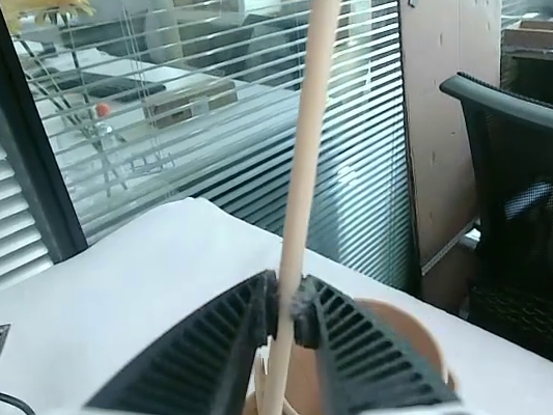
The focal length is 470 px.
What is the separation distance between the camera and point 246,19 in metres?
0.796

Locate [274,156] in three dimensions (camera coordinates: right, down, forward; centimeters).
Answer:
(-0.4, -10.2, 93.3)

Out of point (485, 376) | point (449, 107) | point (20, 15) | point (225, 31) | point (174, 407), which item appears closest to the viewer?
point (174, 407)

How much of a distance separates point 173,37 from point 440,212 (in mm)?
713

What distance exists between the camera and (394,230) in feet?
4.183

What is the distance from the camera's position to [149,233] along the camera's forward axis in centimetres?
68.5

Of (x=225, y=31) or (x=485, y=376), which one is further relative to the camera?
(x=225, y=31)

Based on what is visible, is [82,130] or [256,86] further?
[256,86]

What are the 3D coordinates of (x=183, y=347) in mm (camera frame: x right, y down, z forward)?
(-20, 30, 101)

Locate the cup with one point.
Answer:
[407,326]

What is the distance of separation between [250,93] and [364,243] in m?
0.534

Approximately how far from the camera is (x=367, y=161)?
3.640ft

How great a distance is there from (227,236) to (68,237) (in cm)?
21.0

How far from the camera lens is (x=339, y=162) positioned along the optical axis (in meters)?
1.039

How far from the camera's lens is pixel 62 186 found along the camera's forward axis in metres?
0.612

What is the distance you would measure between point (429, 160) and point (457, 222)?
260 mm

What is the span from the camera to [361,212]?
3.772 ft

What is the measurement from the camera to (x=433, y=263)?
1137 mm

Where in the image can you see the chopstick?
[311, 115]
